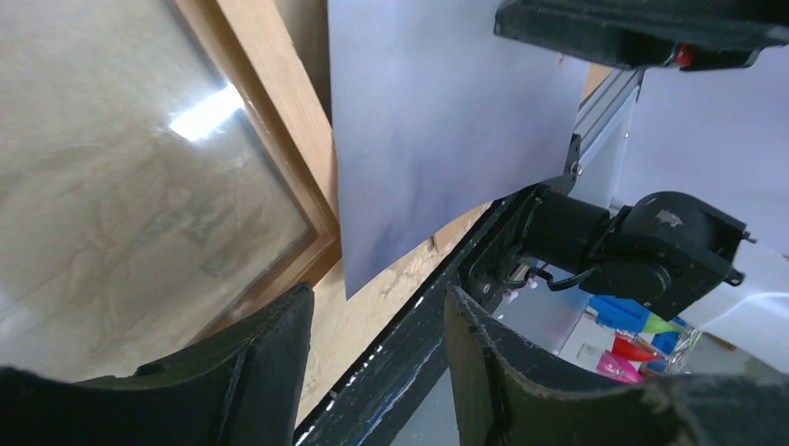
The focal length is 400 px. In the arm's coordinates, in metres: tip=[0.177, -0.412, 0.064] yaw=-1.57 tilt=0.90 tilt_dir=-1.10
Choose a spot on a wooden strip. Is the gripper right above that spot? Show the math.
Wooden strip: at (259, 41)
Spot straight below the gripper: (303, 249)
Offset right in the picture ≈ -0.020 m
Offset up in the picture ≈ 0.085 m
Picture right, in the arm's axes = (cos(yaw), sin(yaw)) = (cos(-1.57), sin(-1.57)) = (0.001, -1.000)
Picture up, in the arm's axes = (-sin(yaw), cos(yaw)) = (1.000, 0.001)
Move = offset right · picture right + offset up · picture up = -0.020 · (0.001, -1.000) + 0.085 · (1.000, 0.001) = (0.085, 0.020) m
Goal = tip + move = (0.177, -0.412) + (0.085, 0.020) = (0.262, -0.392) m
Length of the move = √(0.085² + 0.020²) = 0.087 m
Lined up (within 0.02 m)? 0.087 ≥ 0.02, so no
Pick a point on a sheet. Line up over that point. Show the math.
Sheet: at (456, 98)
Spot straight below the gripper: (303, 249)
Offset right in the picture ≈ 0.101 m
Offset up in the picture ≈ 0.053 m
Picture right, in the arm's axes = (cos(yaw), sin(yaw)) = (cos(-1.57), sin(-1.57)) = (0.001, -1.000)
Picture up, in the arm's axes = (-sin(yaw), cos(yaw)) = (1.000, 0.001)
Move = offset right · picture right + offset up · picture up = 0.101 · (0.001, -1.000) + 0.053 · (1.000, 0.001) = (0.053, -0.101) m
Goal = tip + move = (0.177, -0.412) + (0.053, -0.101) = (0.230, -0.513) m
Length of the move = √(0.053² + (-0.101)²) = 0.114 m
Lined up before the move (within 0.02 m)? 0.114 ≥ 0.02, so no
